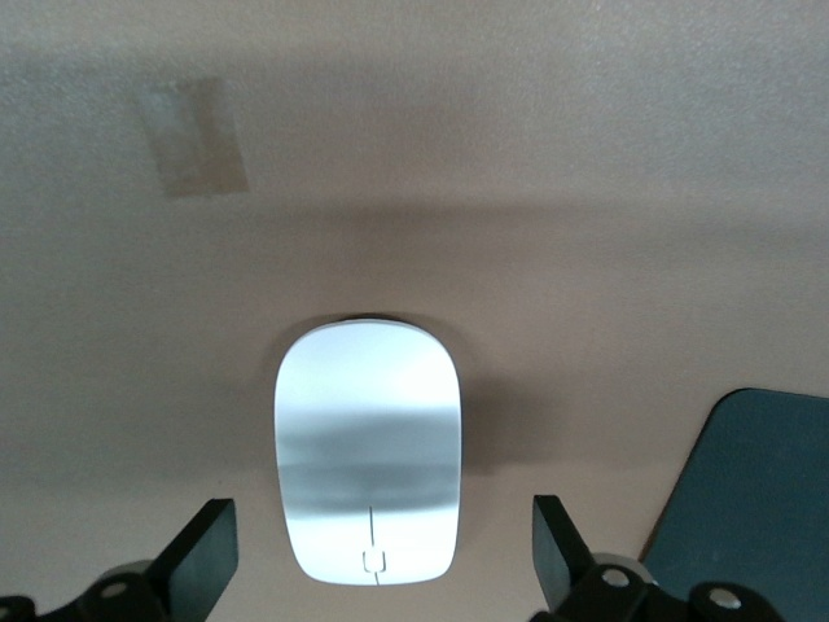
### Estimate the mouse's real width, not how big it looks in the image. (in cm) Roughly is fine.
6 centimetres.

